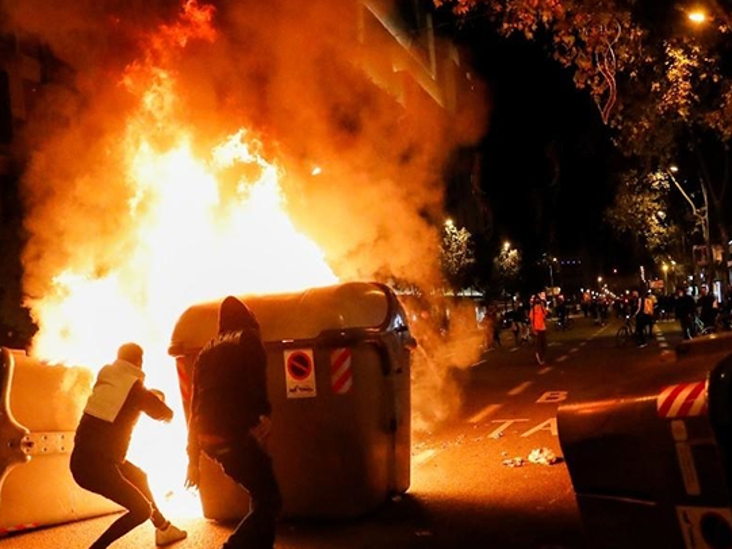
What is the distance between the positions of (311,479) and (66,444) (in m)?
2.21

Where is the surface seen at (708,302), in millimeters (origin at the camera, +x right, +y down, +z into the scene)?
(9546, 771, 23763)

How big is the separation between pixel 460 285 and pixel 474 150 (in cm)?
2005

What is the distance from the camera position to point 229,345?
5140mm

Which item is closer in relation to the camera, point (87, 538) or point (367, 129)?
point (87, 538)

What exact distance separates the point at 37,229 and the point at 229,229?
23.0ft

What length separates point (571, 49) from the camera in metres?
14.6

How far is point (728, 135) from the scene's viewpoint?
19.4m

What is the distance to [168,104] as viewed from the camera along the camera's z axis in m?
11.8

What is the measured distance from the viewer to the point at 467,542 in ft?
18.8

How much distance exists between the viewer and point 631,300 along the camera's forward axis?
27.6m

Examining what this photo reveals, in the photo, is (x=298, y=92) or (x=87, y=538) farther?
(x=298, y=92)

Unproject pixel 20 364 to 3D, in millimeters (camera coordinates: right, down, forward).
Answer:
(-2861, 749, 7243)

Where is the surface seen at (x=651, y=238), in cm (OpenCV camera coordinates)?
(1239, -156, 3714)

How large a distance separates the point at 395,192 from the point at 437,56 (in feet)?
149

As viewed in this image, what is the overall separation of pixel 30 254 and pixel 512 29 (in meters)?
8.27

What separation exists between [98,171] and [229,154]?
2.02m

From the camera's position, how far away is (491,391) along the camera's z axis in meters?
15.5

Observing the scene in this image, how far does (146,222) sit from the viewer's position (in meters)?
10.7

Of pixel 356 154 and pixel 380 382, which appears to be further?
pixel 356 154

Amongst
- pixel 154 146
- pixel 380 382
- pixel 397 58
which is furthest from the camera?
pixel 397 58

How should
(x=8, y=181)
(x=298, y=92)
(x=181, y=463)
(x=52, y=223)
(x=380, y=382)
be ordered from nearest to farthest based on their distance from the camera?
(x=380, y=382) → (x=181, y=463) → (x=52, y=223) → (x=298, y=92) → (x=8, y=181)

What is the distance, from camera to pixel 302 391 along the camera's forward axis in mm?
6527
